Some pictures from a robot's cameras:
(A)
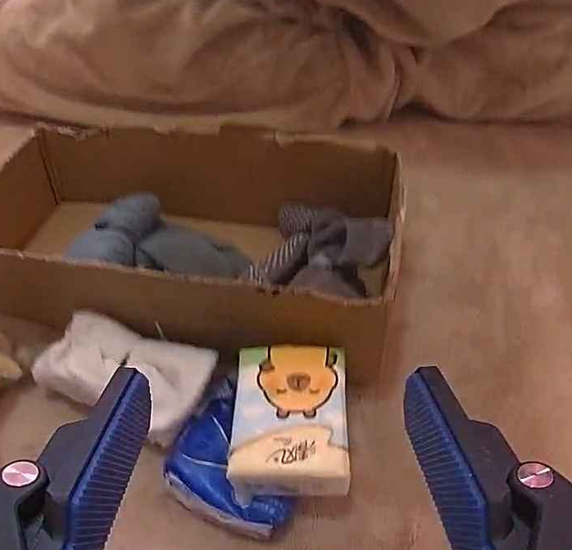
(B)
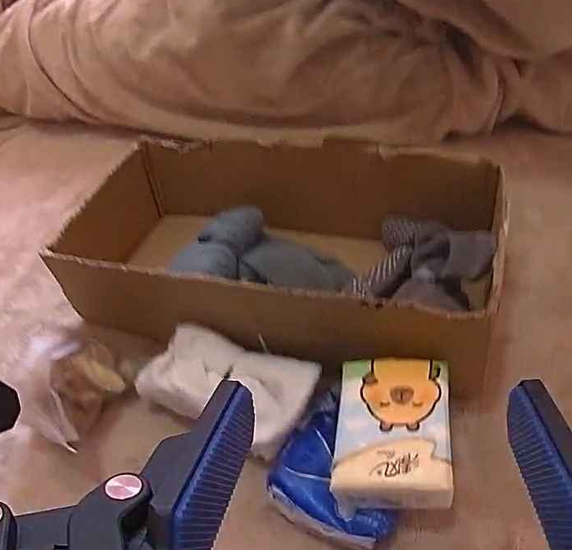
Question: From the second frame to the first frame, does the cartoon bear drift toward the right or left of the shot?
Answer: left

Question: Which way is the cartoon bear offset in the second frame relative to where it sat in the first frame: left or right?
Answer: right

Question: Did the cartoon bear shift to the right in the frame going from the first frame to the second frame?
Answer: yes

